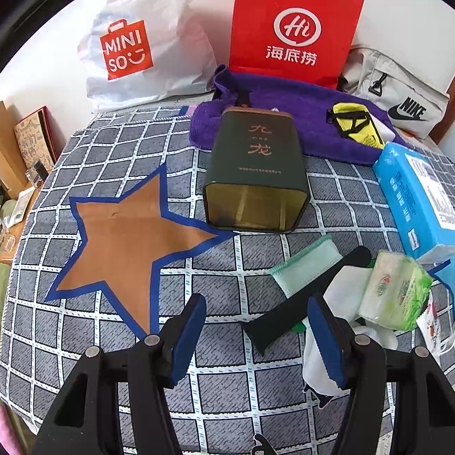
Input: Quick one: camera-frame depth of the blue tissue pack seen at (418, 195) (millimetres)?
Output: Around 190 mm.
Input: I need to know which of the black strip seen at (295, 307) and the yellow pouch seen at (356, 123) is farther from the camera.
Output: Looks like the yellow pouch.
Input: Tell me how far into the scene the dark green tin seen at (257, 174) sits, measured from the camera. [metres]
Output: The camera is 0.150 m from the dark green tin seen at (257, 174).
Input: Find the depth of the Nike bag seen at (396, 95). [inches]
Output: The camera is 12.7 in from the Nike bag seen at (396, 95).
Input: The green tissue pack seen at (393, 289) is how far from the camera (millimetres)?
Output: Close to 131 mm.
